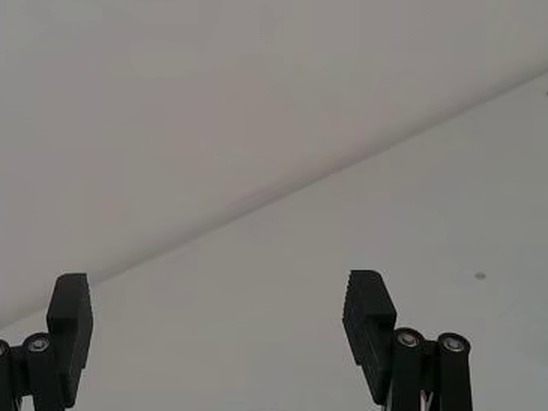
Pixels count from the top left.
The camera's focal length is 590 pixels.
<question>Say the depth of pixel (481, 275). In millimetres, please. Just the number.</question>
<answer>366</answer>
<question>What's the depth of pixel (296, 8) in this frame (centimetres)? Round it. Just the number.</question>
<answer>42</answer>
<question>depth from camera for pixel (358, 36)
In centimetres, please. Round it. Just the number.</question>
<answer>47</answer>
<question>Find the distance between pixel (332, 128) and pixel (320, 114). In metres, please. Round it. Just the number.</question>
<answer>0.02</answer>
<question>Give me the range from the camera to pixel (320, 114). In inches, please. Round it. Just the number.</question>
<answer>19</answer>
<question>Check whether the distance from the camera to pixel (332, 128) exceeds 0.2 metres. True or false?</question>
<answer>true</answer>
